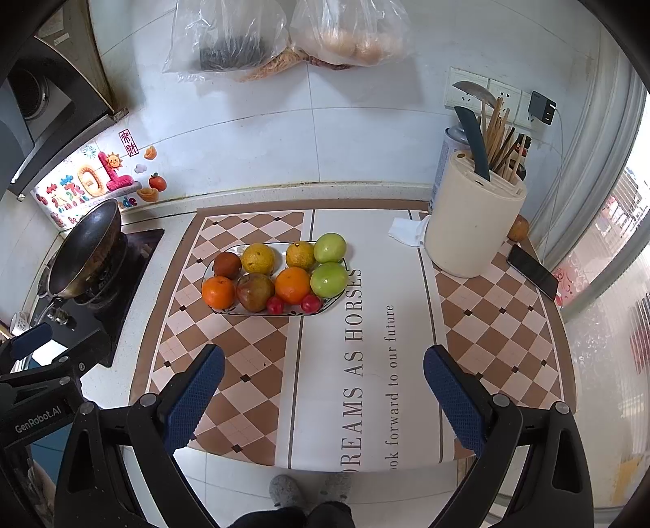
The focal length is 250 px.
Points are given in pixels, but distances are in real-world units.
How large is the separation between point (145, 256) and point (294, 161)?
1.480 feet

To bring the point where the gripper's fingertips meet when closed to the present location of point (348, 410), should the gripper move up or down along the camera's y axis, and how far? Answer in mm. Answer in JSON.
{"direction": "down", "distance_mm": 160}

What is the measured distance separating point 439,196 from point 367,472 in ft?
1.507

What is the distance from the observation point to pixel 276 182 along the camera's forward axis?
1.860 ft

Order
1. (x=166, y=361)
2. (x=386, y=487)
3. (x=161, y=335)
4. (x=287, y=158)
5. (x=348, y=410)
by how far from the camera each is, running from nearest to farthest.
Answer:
1. (x=348, y=410)
2. (x=166, y=361)
3. (x=161, y=335)
4. (x=287, y=158)
5. (x=386, y=487)

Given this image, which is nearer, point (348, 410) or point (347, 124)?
point (348, 410)

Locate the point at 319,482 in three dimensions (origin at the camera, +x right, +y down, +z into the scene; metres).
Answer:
(-0.017, 0.882, 0.807)

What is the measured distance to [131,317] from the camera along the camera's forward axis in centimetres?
44.2

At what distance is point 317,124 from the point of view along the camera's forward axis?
439mm

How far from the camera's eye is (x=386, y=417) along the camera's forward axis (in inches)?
12.55

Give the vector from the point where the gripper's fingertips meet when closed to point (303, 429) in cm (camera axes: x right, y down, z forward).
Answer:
(-3.1, 18.7, 18.8)

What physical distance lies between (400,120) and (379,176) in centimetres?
15.0

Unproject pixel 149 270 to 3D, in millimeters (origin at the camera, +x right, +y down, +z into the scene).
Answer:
(-430, -13, 515)

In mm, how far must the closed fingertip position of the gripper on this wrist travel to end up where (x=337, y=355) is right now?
267

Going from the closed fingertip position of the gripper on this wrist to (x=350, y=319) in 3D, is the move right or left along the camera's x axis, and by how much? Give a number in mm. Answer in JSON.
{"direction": "right", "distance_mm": 44}

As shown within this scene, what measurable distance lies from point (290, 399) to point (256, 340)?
0.117 meters

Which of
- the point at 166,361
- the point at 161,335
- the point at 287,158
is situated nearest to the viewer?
the point at 166,361

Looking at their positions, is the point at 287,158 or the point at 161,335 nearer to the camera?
the point at 161,335

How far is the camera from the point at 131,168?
1.600 feet

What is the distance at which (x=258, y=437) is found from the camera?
31.1 cm

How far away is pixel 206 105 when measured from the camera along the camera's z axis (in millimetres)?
385

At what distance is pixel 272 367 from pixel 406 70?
568 millimetres

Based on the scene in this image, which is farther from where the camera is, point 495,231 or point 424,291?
point 424,291

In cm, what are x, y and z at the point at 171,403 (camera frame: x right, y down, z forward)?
(-5.3, 4.4, 6.7)

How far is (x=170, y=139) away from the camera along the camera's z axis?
439 mm

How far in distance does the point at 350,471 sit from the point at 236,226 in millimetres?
549

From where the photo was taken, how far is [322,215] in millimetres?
560
